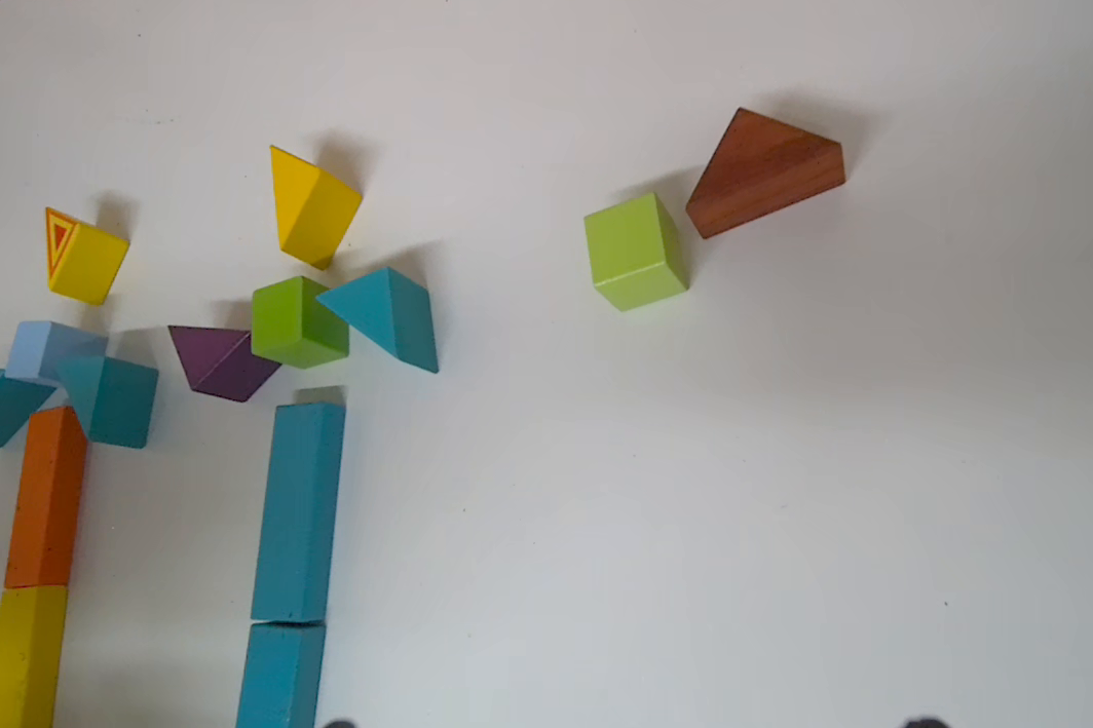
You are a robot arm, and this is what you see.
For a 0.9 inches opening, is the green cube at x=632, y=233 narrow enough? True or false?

False

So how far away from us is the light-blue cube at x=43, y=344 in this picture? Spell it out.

Fifteen inches

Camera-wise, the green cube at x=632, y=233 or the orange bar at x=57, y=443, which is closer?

The green cube

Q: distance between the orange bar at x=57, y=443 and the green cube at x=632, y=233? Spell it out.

Thirteen inches

